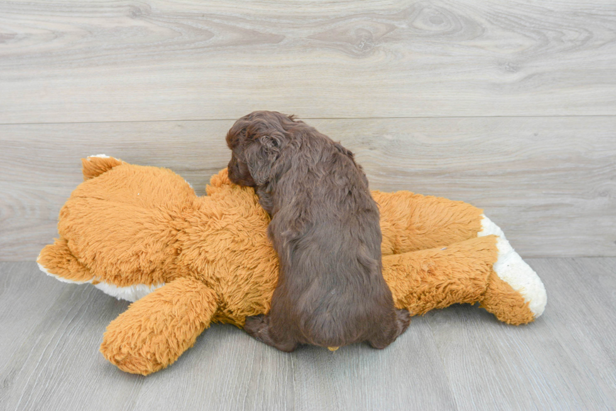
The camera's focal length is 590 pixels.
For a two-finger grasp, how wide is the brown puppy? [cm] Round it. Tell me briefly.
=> 12cm wide.
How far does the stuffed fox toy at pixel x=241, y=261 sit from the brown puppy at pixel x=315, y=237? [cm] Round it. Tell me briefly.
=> Straight line: 11cm.
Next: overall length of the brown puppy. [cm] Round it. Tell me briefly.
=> Best guess, 26cm.
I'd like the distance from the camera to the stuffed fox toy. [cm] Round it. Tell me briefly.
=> About 68cm from the camera.
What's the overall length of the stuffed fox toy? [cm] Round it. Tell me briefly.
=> It's about 59cm long.
